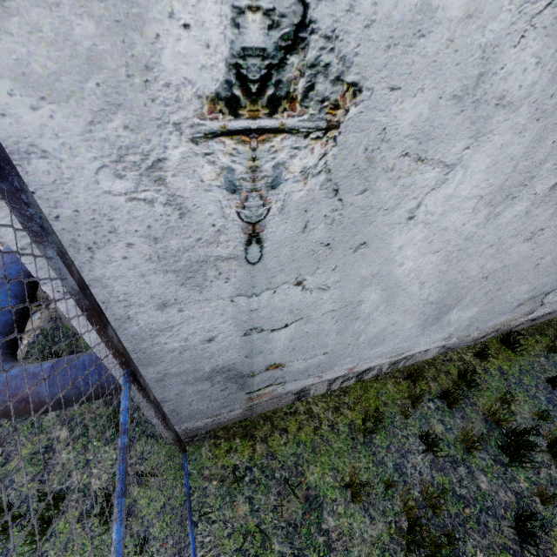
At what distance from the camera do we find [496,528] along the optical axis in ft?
11.2

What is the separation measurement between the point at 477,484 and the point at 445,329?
2041 millimetres

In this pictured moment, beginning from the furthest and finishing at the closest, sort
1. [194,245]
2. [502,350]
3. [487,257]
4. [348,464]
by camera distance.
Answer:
[502,350], [348,464], [487,257], [194,245]

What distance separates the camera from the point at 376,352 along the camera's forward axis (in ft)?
12.9

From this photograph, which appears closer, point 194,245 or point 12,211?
point 12,211

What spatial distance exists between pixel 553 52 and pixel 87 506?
575cm

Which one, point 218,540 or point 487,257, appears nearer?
point 487,257

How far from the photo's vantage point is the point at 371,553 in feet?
10.5

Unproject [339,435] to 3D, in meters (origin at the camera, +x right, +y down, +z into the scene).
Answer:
(0.89, 2.27, 4.02)

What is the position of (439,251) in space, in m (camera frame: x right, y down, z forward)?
(1.50, -0.25, 2.60)

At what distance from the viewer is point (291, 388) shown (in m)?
3.84

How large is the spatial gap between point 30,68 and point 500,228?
11.2 ft

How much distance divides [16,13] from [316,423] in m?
4.60

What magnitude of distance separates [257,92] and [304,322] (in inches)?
77.6

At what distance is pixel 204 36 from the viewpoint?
3.37ft

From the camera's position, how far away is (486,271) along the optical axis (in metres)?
3.24

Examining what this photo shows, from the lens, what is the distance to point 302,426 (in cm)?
407

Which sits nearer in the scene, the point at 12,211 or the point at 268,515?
the point at 12,211

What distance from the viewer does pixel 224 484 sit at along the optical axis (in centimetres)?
354

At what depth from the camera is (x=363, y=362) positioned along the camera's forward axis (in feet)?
13.3

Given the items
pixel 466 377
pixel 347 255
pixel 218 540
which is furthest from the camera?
pixel 466 377

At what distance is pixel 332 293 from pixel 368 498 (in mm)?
2918

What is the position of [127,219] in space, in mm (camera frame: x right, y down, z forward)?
(-771, -300, 1423)
